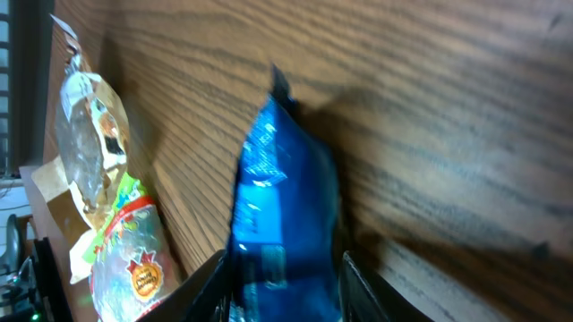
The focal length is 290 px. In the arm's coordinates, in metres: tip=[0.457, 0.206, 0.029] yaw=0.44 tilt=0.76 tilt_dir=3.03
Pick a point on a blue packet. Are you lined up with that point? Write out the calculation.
Blue packet: pixel (285, 213)
Spot straight below the gripper: (283, 266)
Gap right in the image: about 0.006 m
Gap up in the image: about 0.020 m
Image right, in the arm's axes = (cos(yaw), sin(yaw)) = (cos(0.44), sin(0.44)) = (0.905, 0.426)
Image up, in the arm's axes = (-sin(yaw), cos(yaw)) = (-0.426, 0.905)
Move = gap right * image right + gap up * image up = 0.006 * (0.905, 0.426) + 0.020 * (-0.426, 0.905) = (-0.003, 0.021) m
New position = tip + move = (0.457, 0.206) + (-0.003, 0.021) = (0.454, 0.227) m
Length of the move = sqrt((-0.003)^2 + 0.021^2) = 0.021 m
Lined up (within 0.02 m)? 0.021 >= 0.02, so no
